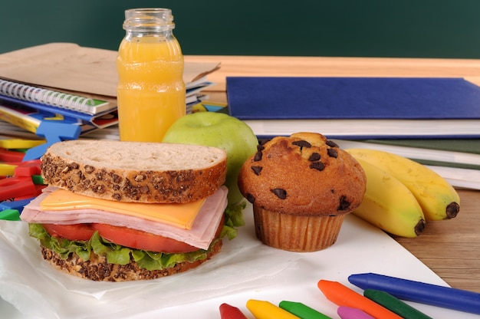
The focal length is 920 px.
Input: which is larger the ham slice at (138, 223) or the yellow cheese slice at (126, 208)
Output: The ham slice.
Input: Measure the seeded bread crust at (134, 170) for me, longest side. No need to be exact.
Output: About 12 centimetres.
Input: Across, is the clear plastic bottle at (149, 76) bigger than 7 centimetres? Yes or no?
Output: No.
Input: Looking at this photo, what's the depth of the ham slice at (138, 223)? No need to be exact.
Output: About 56 centimetres.
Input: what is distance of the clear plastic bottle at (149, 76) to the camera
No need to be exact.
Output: About 73 centimetres.
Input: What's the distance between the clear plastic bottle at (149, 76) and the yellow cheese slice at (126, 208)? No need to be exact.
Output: About 19 centimetres.
